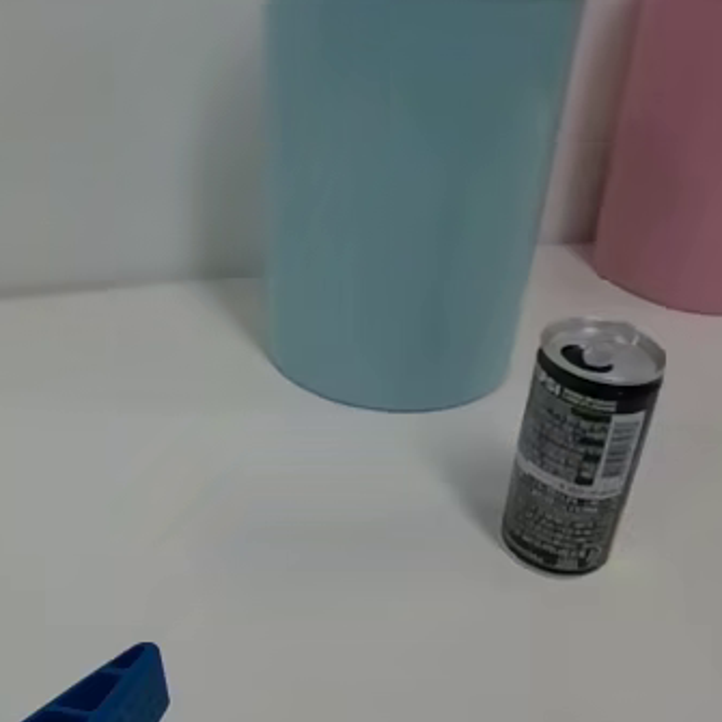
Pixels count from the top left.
If a short strip of tape had to go all the way around its width, which is it less likely to reach around, the can @ <589, 410> or the light blue bin @ <412, 128>?
the light blue bin
To protect a centred gripper from the can @ <589, 410>, on which side should a bumper pad go, right or left?
right
